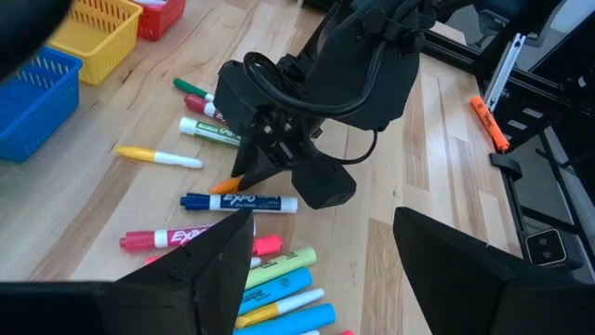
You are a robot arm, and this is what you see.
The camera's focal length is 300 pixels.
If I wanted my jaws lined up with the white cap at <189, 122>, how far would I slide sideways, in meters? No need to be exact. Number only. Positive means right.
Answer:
-0.14
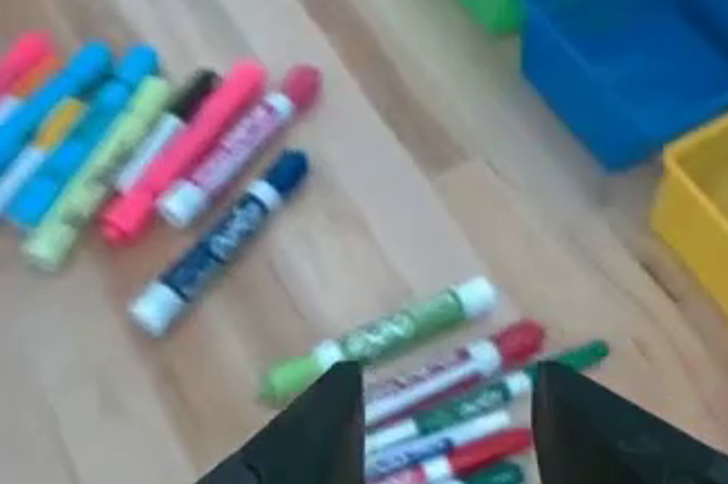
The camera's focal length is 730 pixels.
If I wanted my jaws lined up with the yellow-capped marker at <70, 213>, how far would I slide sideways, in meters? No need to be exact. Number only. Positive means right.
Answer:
-0.16
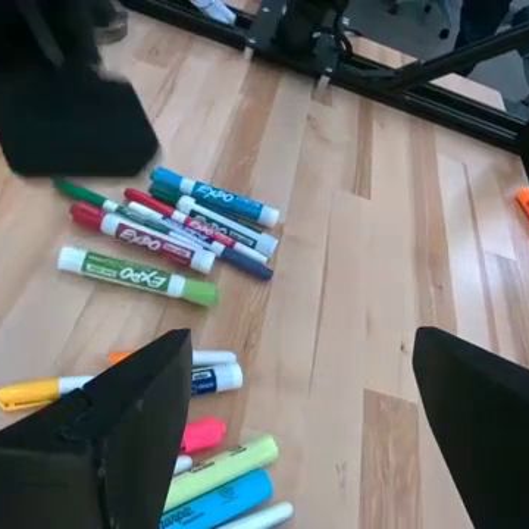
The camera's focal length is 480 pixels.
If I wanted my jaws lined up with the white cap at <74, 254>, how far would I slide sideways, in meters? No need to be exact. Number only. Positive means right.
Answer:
-0.15
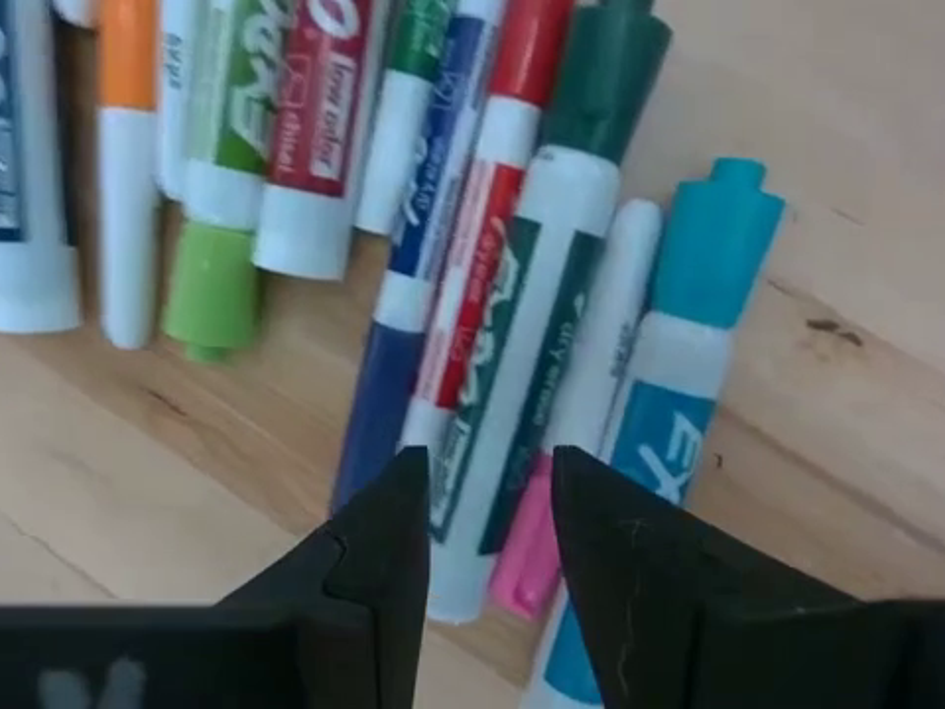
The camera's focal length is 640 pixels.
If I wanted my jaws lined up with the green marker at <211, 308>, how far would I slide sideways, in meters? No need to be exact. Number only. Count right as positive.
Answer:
-0.06
